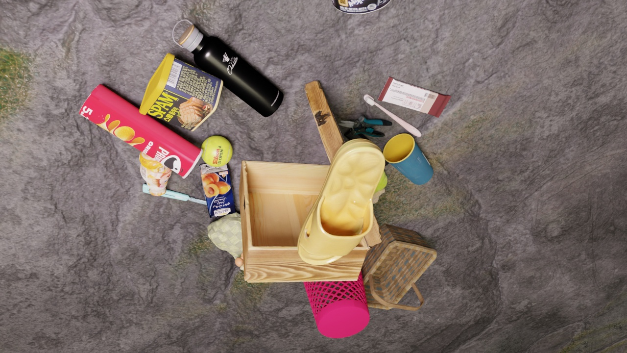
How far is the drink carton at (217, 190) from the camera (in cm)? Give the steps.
Edges: (206, 164), (215, 217)
True span parallel to the image plane ≈ 12.1 cm
Apparent span = sqrt((215 - 206)^2 + (217 - 164)^2) = 54 px
Focal length ≈ 450 px
Depth = focal length * true span / apparent span = 450 * 12.1 / 54 = 100.8 cm
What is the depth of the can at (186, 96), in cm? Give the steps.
Edges: (150, 78), (214, 111)
True span parallel to the image plane ≈ 13.1 cm
Apparent span = sqrt((214 - 150)^2 + (111 - 78)^2) = 72 px
Depth = focal length * true span / apparent span = 450 * 13.1 / 72 = 81.9 cm
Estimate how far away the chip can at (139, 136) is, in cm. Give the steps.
Edges: (88, 97), (197, 164)
True span parallel to the image plane ≈ 24.5 cm
Apparent span = sqrt((197 - 88)^2 + (164 - 97)^2) = 128 px
Depth = focal length * true span / apparent span = 450 * 24.5 / 128 = 86.1 cm
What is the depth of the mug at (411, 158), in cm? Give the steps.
Edges: (393, 136), (423, 184)
True span parallel to the image plane ≈ 13.0 cm
Apparent span = sqrt((423 - 393)^2 + (184 - 136)^2) = 57 px
Depth = focal length * true span / apparent span = 450 * 13.0 / 57 = 102.6 cm
